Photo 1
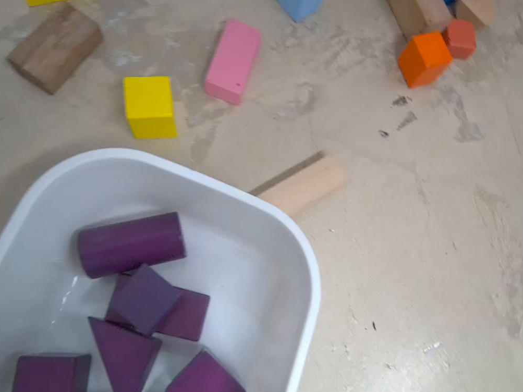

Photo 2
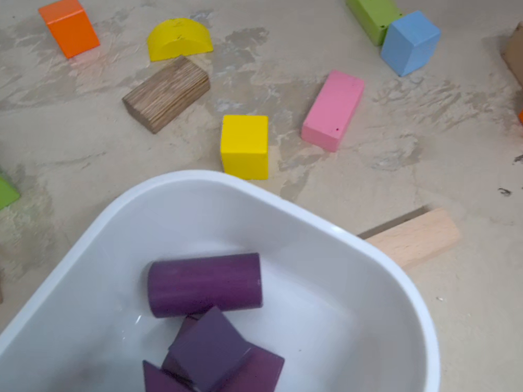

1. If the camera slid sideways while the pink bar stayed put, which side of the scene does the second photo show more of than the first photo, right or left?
Left.
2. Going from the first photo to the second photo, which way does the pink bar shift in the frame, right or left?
Right.
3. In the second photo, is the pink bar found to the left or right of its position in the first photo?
Right.
